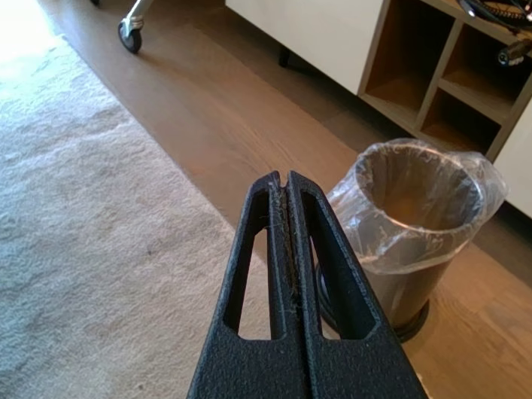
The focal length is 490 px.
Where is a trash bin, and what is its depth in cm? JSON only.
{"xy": [416, 197], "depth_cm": 84.5}
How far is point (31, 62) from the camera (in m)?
1.488
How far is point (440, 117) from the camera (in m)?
1.169
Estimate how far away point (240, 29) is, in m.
1.734
